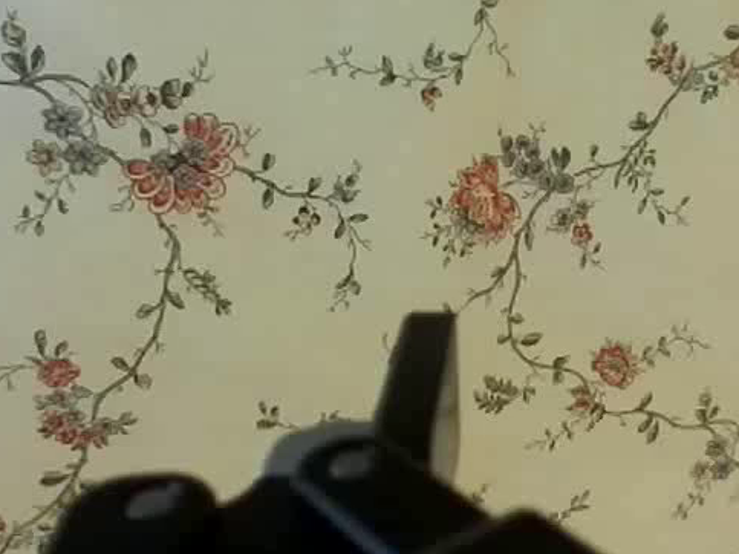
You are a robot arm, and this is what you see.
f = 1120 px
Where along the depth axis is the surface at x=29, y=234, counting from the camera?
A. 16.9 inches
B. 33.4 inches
A. 16.9 inches
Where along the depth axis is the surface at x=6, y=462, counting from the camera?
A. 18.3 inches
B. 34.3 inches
A. 18.3 inches
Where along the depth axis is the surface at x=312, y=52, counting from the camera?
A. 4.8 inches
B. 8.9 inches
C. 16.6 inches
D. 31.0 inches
C. 16.6 inches
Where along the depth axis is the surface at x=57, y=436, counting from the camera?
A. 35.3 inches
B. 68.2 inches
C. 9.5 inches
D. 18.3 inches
D. 18.3 inches
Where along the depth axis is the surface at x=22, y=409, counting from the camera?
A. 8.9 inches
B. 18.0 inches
B. 18.0 inches
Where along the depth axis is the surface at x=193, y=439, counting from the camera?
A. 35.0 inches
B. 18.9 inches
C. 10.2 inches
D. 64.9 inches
B. 18.9 inches
